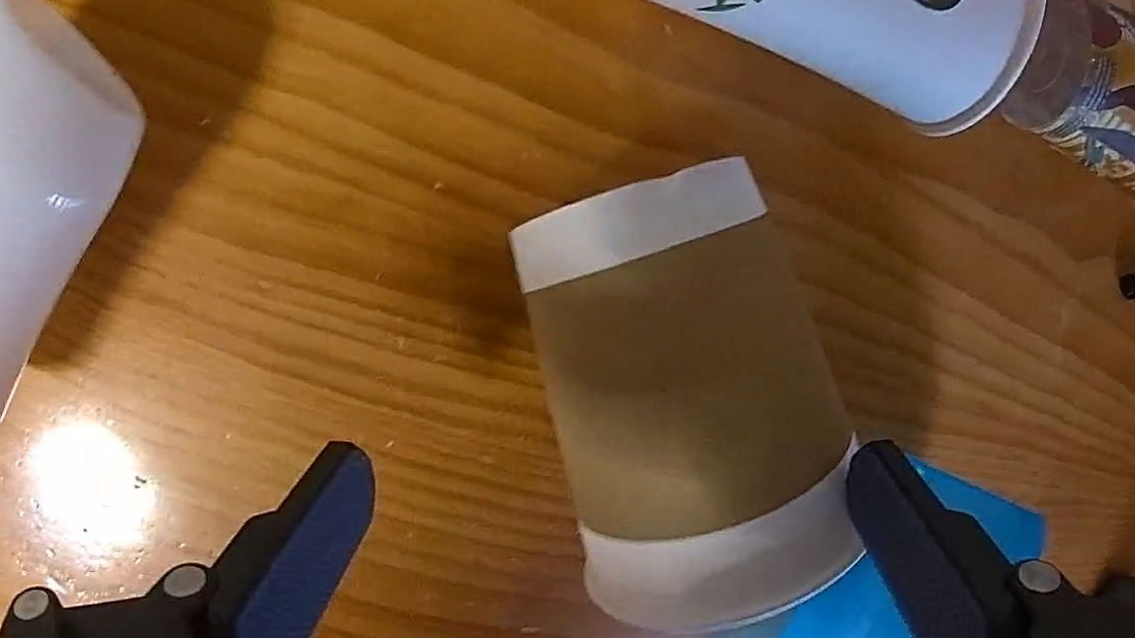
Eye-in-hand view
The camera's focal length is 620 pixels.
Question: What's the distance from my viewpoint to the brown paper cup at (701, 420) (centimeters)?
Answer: 10.8

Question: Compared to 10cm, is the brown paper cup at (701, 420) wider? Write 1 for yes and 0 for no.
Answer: 0

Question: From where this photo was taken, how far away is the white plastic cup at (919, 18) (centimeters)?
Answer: 11.4

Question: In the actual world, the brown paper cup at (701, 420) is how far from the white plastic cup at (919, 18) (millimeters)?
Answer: 96

